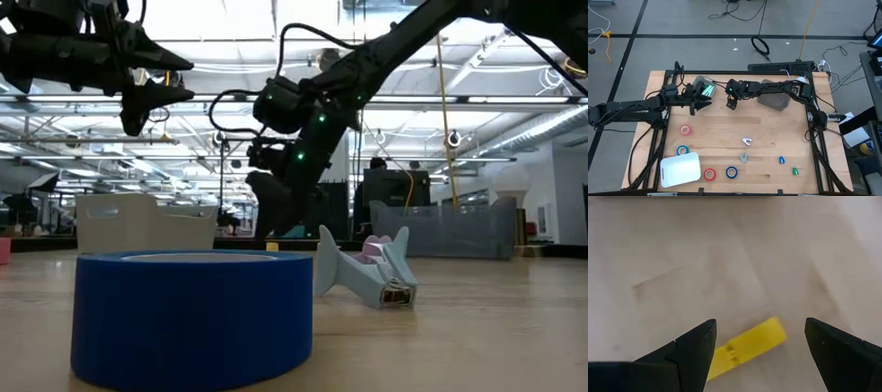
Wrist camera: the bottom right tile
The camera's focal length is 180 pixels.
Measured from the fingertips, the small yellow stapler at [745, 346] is 0.02 meters away.
